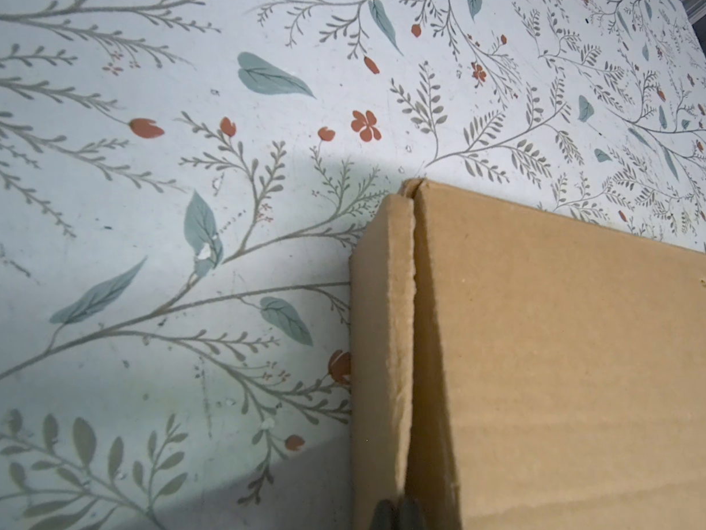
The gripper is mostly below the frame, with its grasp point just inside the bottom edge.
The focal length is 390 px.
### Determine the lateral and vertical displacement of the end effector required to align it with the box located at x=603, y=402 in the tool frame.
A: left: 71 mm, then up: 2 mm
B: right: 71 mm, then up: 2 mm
B: right: 71 mm, then up: 2 mm

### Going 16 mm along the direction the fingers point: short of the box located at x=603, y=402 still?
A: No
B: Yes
B: Yes

